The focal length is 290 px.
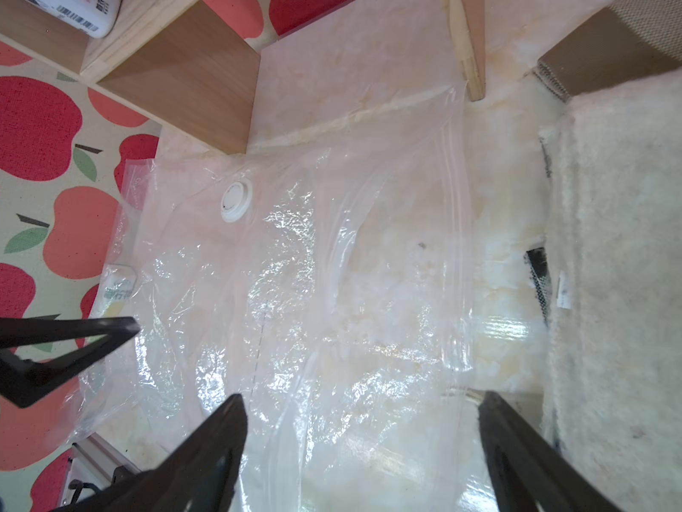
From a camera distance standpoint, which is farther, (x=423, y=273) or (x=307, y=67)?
(x=307, y=67)

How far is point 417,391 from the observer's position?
275 millimetres

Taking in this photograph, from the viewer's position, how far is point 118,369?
60.1 cm

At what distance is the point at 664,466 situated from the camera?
0.387ft

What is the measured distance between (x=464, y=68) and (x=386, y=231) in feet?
0.534

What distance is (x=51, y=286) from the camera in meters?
0.630

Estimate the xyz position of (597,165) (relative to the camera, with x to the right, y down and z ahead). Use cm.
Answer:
(13.6, -4.5, 14.2)

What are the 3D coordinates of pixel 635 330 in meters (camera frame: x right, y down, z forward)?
(0.142, 0.033, 0.129)

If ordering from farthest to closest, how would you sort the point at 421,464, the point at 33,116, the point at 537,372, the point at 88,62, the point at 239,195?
the point at 33,116 > the point at 239,195 > the point at 88,62 > the point at 421,464 > the point at 537,372

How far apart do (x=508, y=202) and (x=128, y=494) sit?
0.296 metres

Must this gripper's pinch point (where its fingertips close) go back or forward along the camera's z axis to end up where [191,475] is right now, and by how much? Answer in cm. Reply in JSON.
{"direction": "back", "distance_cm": 2.2}

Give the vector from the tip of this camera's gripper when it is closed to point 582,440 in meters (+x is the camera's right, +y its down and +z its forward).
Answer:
(0.115, 0.038, 0.042)

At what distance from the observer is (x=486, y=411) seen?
9.0 cm

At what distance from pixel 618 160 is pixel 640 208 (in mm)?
25

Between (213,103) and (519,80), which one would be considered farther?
(213,103)

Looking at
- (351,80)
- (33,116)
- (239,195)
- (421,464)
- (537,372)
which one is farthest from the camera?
(33,116)

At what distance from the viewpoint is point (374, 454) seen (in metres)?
0.288

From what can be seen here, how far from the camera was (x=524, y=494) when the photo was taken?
0.076 metres

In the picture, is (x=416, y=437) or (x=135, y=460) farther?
(x=135, y=460)

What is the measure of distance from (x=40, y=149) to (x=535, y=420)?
0.900 metres

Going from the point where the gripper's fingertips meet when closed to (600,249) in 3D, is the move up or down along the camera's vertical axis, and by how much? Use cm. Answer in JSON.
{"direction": "up", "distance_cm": 5.2}

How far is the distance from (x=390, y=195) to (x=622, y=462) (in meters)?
0.266

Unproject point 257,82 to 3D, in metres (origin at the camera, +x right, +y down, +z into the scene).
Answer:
(-0.149, -0.292, 0.522)

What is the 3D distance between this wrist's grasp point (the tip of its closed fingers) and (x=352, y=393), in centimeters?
23.5

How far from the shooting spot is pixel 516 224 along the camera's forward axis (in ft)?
0.827

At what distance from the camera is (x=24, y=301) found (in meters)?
0.600

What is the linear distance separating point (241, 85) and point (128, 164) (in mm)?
415
